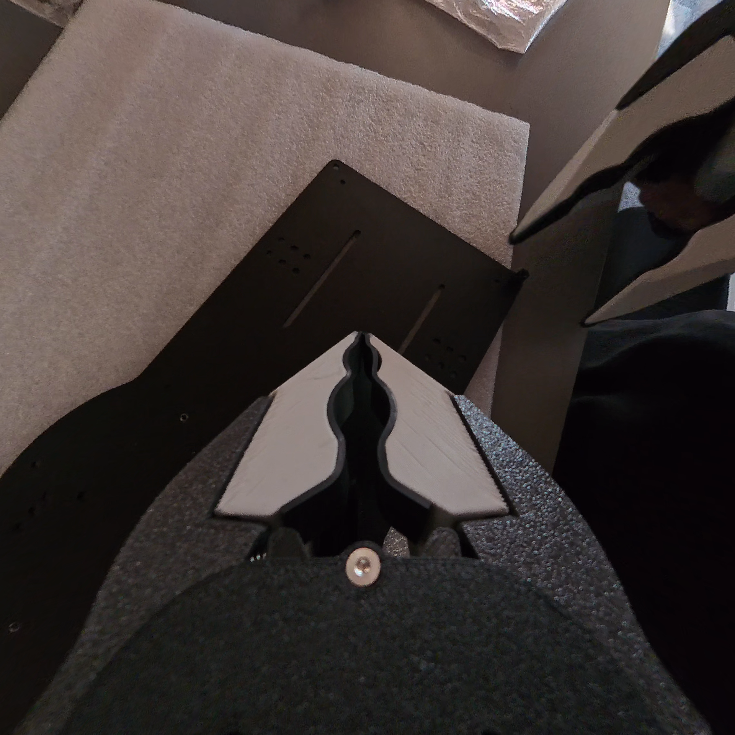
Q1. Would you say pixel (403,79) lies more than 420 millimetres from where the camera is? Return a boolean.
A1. false

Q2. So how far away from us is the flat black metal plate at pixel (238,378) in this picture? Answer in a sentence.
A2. The flat black metal plate at pixel (238,378) lies at roughly 144 millimetres from the camera.

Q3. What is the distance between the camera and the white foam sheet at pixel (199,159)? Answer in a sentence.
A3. Relative to the camera, the white foam sheet at pixel (199,159) sits at a depth of 169 millimetres.

